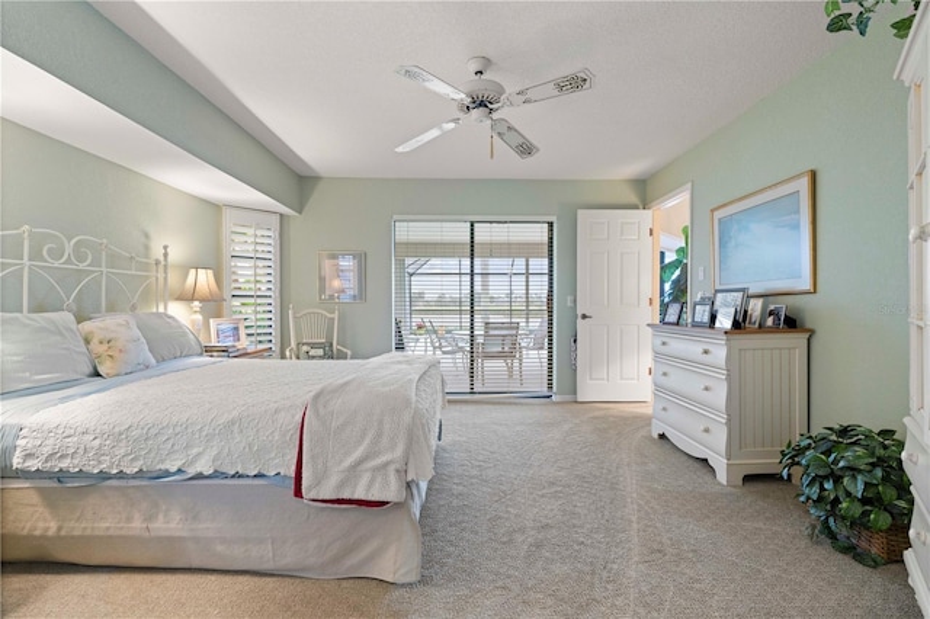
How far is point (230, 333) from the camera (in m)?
4.133
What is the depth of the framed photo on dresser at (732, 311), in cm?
298.6
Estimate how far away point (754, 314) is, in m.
2.982
